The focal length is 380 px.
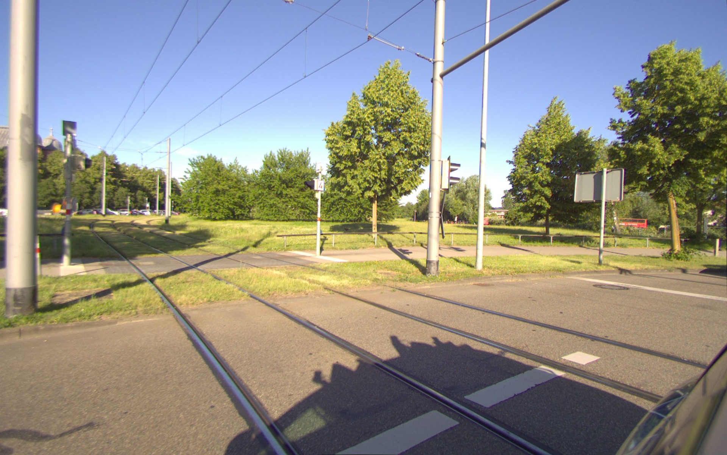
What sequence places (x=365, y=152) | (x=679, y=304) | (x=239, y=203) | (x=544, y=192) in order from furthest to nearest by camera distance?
(x=239, y=203), (x=544, y=192), (x=365, y=152), (x=679, y=304)

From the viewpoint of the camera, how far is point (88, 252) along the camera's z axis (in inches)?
495

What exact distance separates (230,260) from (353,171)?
10.2m

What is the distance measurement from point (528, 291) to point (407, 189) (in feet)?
40.7

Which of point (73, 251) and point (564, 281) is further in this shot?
point (73, 251)

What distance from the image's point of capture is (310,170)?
47.7 metres

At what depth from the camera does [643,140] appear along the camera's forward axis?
53.7 feet

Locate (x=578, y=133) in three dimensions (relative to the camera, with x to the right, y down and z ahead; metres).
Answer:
(13.45, -5.31, 23.06)

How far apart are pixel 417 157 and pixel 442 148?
10054 millimetres

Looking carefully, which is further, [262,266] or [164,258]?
[164,258]

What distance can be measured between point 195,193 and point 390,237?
3556cm

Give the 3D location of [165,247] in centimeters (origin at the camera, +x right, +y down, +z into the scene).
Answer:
(-816, 98, 1587)

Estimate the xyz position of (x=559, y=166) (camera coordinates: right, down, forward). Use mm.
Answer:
(12378, -3369, 23182)

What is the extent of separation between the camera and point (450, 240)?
20690mm

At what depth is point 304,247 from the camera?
17.1m

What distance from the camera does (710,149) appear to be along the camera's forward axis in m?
15.7

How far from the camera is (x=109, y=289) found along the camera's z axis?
7.17 meters

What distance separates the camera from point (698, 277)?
11.2m

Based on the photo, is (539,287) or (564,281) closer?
(539,287)

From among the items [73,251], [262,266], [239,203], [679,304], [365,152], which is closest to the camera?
[679,304]

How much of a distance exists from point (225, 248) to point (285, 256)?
154 inches

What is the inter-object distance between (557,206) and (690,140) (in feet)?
25.7

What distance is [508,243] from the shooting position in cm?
2151
